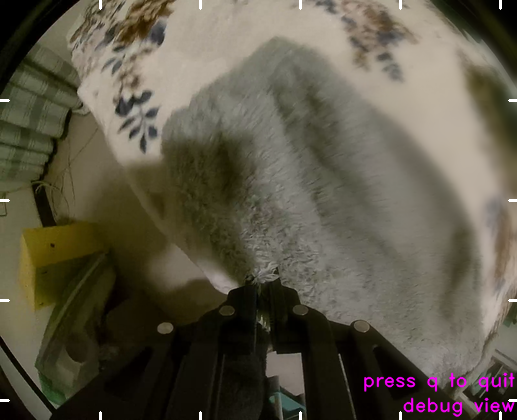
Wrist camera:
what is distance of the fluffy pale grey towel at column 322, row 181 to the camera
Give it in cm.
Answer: 16.8
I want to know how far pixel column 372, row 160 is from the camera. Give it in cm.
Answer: 16.0
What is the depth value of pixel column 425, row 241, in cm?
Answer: 17.3
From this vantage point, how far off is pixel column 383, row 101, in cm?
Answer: 15.2
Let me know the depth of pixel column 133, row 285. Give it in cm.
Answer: 72.2
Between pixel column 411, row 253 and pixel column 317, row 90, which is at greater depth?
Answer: pixel column 411, row 253
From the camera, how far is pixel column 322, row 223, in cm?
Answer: 17.1
